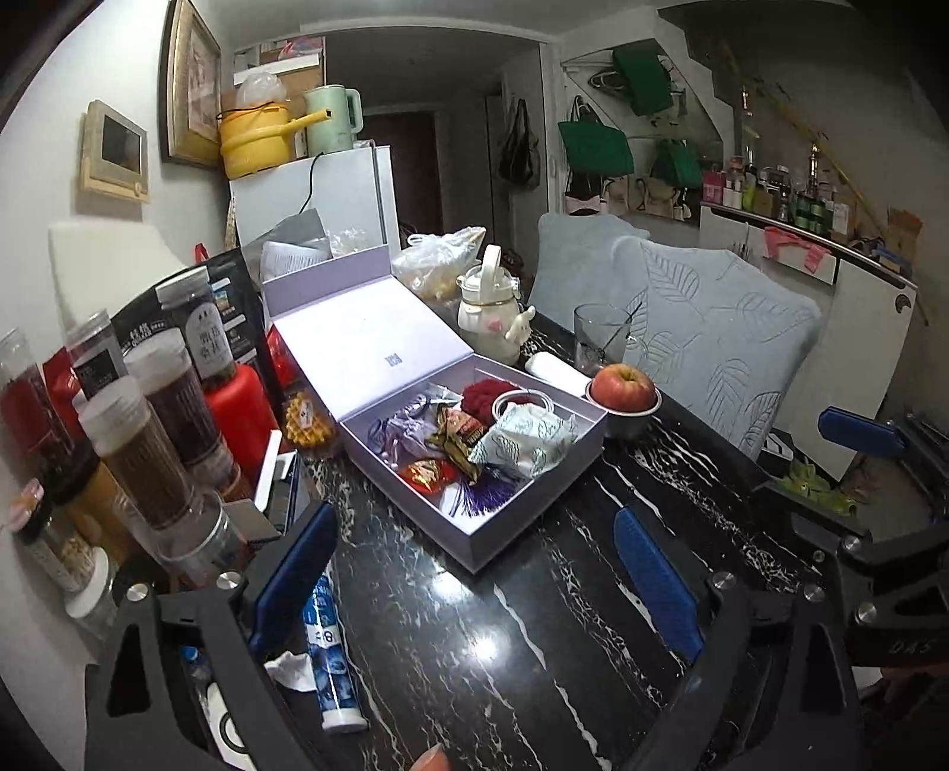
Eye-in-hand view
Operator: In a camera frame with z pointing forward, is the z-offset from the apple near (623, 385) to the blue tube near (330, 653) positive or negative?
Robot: negative
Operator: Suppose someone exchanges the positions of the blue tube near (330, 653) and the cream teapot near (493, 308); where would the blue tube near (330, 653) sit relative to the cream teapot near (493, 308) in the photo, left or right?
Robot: right
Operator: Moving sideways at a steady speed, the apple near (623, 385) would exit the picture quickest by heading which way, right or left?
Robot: right
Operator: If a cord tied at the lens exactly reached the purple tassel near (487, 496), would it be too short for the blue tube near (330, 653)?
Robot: no
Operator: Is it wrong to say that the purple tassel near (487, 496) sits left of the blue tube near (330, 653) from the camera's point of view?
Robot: yes
